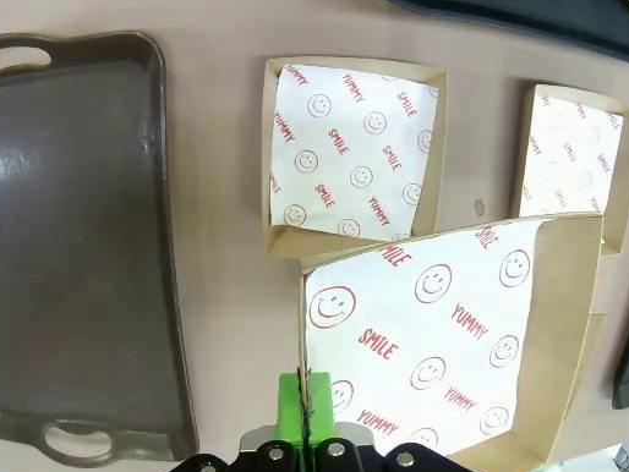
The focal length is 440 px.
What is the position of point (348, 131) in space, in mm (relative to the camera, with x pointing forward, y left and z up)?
(337, -26, 81)

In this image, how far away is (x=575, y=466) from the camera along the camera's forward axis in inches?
26.02

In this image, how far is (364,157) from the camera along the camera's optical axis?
34.4 cm

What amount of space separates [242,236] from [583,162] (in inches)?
12.46

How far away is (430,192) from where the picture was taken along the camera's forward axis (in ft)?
1.137

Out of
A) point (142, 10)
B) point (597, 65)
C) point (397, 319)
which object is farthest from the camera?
point (597, 65)

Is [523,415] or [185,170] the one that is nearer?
[523,415]

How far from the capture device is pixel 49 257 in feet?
1.113

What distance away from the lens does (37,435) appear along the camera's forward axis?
38.4 centimetres

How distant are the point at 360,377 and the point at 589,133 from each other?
34.0cm

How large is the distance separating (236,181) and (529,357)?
0.808 ft

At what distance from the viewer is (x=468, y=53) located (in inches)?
12.97

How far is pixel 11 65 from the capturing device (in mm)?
285

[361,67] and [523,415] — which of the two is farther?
[361,67]

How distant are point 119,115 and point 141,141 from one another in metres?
0.028

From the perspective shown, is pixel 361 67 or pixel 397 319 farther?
pixel 361 67

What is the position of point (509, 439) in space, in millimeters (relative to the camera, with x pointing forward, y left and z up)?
(201, -103, -106)

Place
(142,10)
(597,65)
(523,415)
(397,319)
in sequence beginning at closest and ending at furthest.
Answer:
(397,319), (523,415), (142,10), (597,65)

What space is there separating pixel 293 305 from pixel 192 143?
0.159 meters

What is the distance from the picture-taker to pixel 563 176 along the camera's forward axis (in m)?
0.362

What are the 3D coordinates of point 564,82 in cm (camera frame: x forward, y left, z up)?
(34.1, -22.5, 14.1)

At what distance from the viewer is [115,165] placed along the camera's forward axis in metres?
0.324

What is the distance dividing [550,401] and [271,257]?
0.795ft
